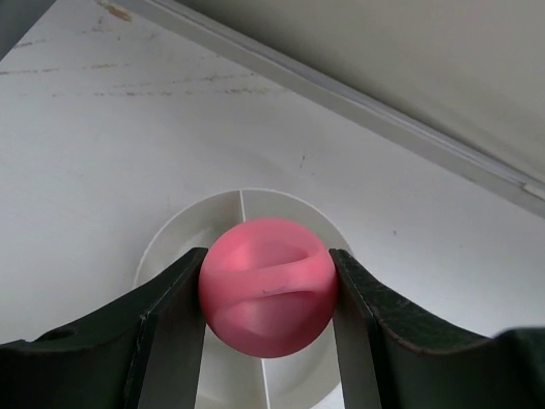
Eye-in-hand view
viewer distance to the surface at (337,253): 13.4 cm
measured depth of the surface at (224,140): 38.9 cm
the surface at (32,21) distance from lens: 51.1 cm
